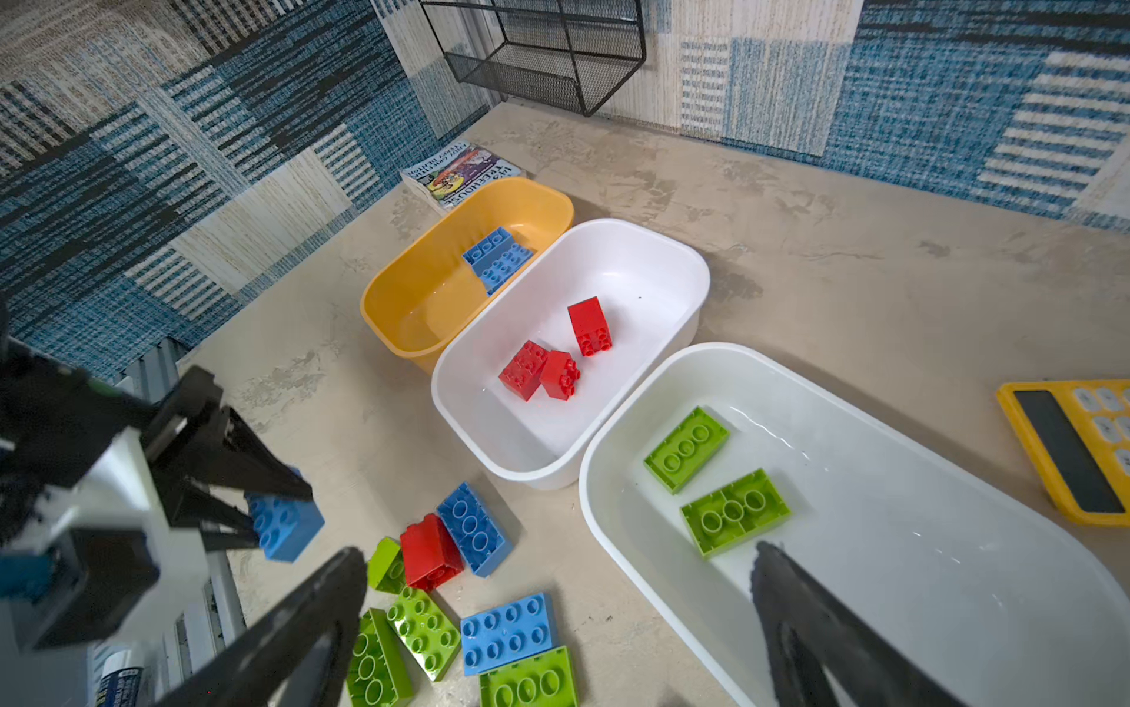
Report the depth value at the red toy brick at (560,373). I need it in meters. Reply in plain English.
The camera sees the red toy brick at (560,373) at a depth of 0.360 meters.
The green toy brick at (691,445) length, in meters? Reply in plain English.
Physically, the green toy brick at (691,445) is about 0.063 meters in length.
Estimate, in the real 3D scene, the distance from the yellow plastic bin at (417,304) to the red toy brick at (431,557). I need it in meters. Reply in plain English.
The Euclidean distance from the yellow plastic bin at (417,304) to the red toy brick at (431,557) measures 0.296 meters.
